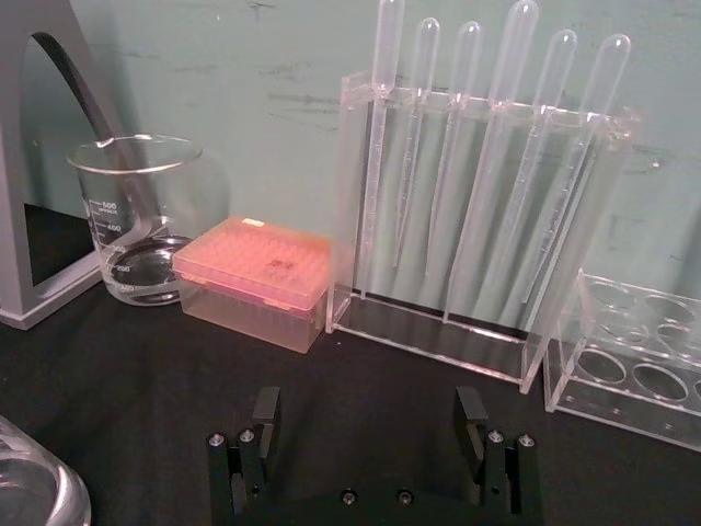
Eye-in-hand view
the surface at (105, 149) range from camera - 34.6 cm.
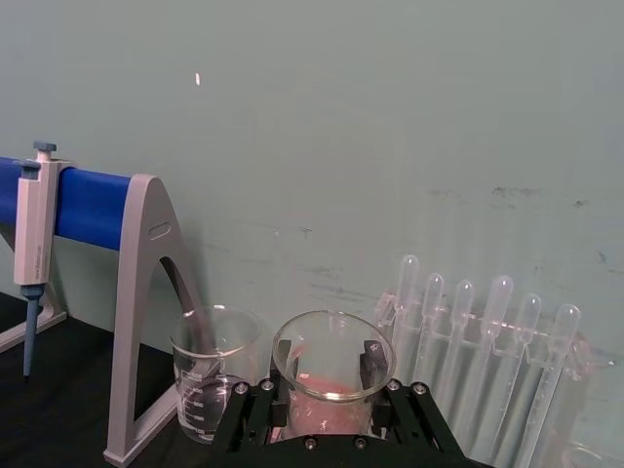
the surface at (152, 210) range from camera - 34.7 cm.
